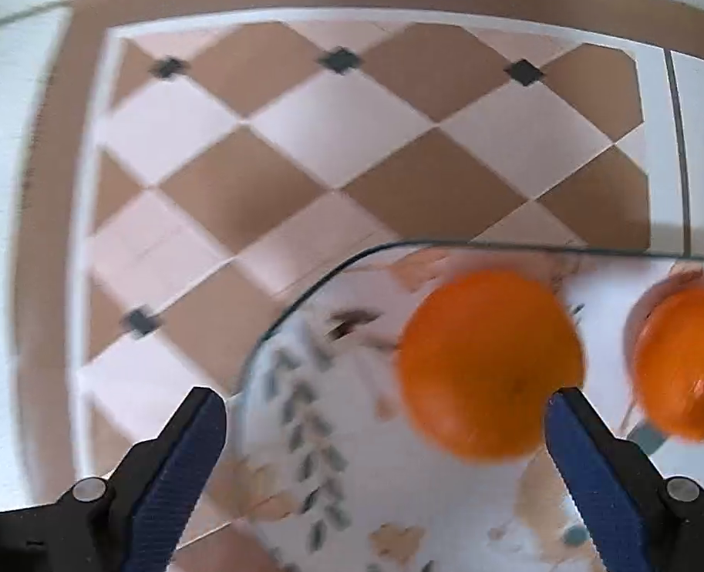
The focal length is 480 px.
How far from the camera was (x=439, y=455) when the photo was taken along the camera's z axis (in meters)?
0.180

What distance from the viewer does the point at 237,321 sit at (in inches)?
7.62

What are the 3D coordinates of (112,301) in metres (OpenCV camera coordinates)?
(-0.110, 0.008, 0.197)

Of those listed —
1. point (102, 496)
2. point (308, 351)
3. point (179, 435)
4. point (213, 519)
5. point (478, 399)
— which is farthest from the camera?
point (213, 519)

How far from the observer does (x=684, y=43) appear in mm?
180

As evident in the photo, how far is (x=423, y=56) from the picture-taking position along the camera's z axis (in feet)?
0.622

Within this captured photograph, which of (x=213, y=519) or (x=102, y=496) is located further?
(x=213, y=519)

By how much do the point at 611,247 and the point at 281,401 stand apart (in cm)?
15.2

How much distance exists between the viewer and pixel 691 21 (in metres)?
0.179

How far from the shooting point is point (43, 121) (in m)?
0.201

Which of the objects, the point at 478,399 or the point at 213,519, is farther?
the point at 213,519

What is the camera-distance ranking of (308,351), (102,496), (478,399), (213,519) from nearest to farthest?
(102,496)
(478,399)
(308,351)
(213,519)

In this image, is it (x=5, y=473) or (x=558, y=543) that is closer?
(x=558, y=543)

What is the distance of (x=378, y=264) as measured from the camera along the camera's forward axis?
0.542ft

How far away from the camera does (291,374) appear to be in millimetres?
172

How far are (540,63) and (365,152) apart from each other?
9.3cm

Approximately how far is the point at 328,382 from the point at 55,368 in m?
0.140

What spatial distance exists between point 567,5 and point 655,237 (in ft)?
0.396

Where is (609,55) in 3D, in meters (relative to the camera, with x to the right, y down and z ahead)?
(0.123, -0.111, 0.184)

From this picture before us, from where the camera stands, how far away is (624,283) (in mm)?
163

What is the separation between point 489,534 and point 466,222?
0.135m

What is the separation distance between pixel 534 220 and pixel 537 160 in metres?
0.027

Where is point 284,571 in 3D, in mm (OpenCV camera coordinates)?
(-34, 134, 191)
